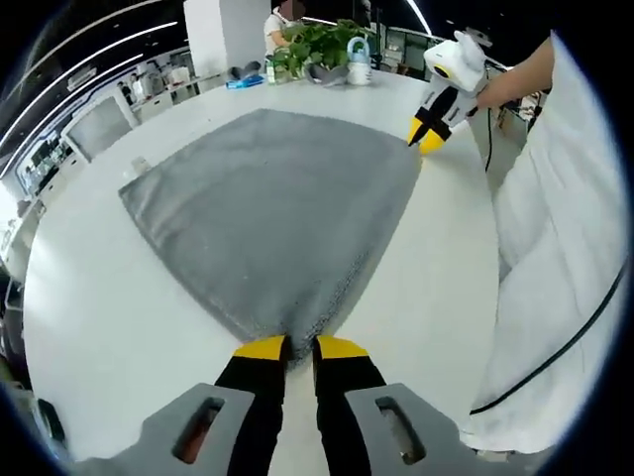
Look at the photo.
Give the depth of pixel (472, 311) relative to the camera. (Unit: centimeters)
12.4cm
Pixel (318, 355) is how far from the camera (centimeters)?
8.7cm
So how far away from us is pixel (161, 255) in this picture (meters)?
0.167m
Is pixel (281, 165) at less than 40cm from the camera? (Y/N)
Y
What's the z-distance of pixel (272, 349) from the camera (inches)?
3.5in
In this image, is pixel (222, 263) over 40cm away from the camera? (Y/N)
N
